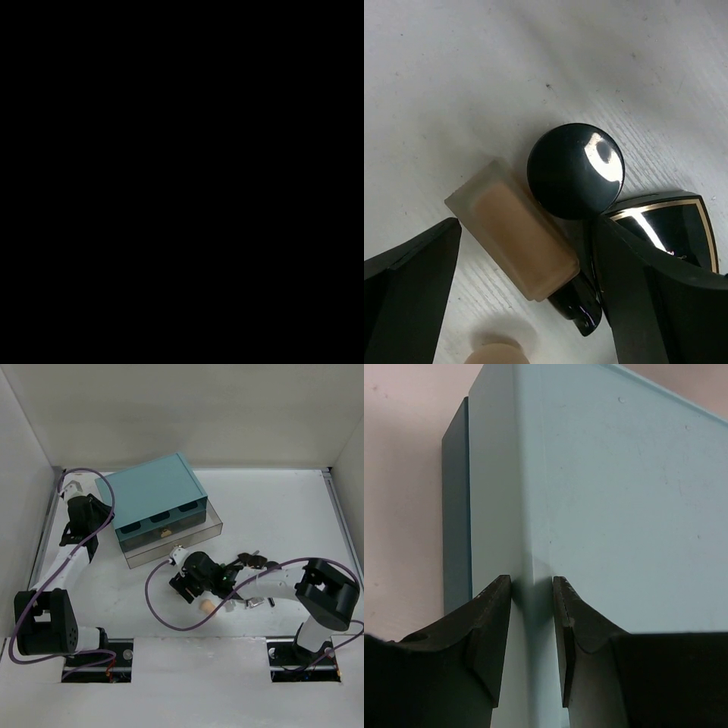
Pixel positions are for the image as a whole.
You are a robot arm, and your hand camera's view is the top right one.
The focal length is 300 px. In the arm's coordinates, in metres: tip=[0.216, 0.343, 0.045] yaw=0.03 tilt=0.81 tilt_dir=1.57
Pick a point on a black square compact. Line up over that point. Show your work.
Black square compact: at (668, 224)
Going straight down, the gripper lands at: (526, 223)
Gap right in the image ≈ 0.073 m
Gap up in the image ≈ -0.002 m
Image right, in the arm's axes = (cos(yaw), sin(yaw)) = (cos(0.03), sin(0.03)) = (1.000, 0.030)
Image up, in the arm's axes = (-sin(yaw), cos(yaw)) = (-0.030, 1.000)
Move = gap right · image right + gap up · image up = 0.073 · (1.000, 0.030) + (-0.002) · (-0.030, 1.000) = (0.073, 0.000) m
New position = tip + move = (0.216, 0.343) + (0.073, 0.000) = (0.289, 0.343) m
Distance to move = √(0.073² + 0.000²) = 0.073 m
Already lined up (within 0.02 m)? 0.073 ≥ 0.02, so no
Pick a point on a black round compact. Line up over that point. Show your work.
Black round compact: at (575, 171)
Going straight down, the gripper lands at: (526, 223)
Gap right in the image ≈ 0.023 m
Gap up in the image ≈ 0.025 m
Image right, in the arm's axes = (cos(yaw), sin(yaw)) = (cos(0.03), sin(0.03)) = (1.000, 0.030)
Image up, in the arm's axes = (-sin(yaw), cos(yaw)) = (-0.030, 1.000)
Move = gap right · image right + gap up · image up = 0.023 · (1.000, 0.030) + 0.025 · (-0.030, 1.000) = (0.022, 0.026) m
New position = tip + move = (0.216, 0.343) + (0.022, 0.026) = (0.238, 0.369) m
Distance to move = √(0.022² + 0.026²) = 0.034 m
Already lined up (within 0.02 m)? 0.034 ≥ 0.02, so no
